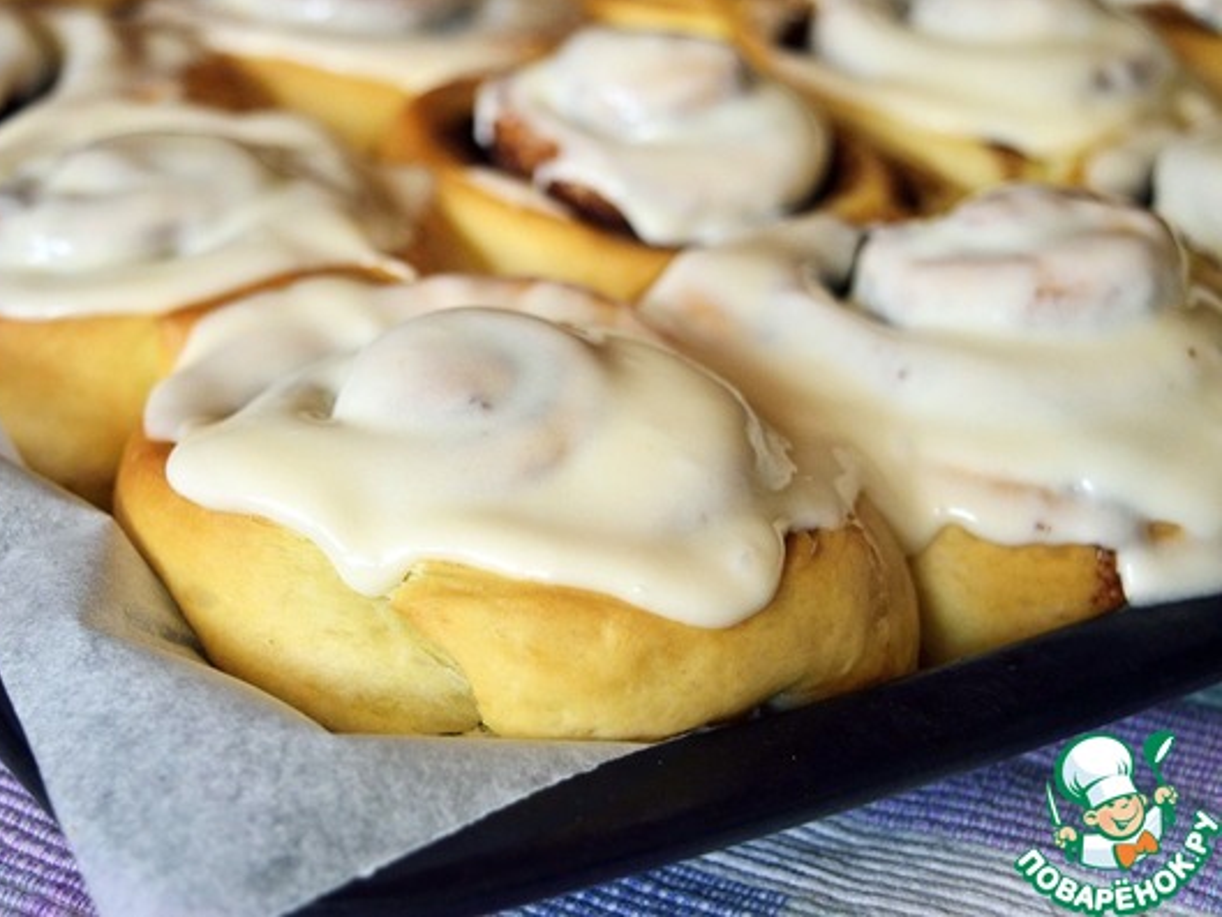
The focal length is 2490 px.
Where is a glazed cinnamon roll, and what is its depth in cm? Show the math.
Position in the image: (497, 520)
Endpoints: (137, 444), (913, 610)
Span in pixels = √((913 - 137)² + (610 - 444)²) = 794 px
Real span ≈ 8.5 cm
Distance = focal length × real span / span in pixels = 2490 × 8.5 / 794 = 26.7 cm
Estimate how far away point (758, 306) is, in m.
0.315
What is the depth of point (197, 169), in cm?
33.4
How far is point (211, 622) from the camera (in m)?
0.275
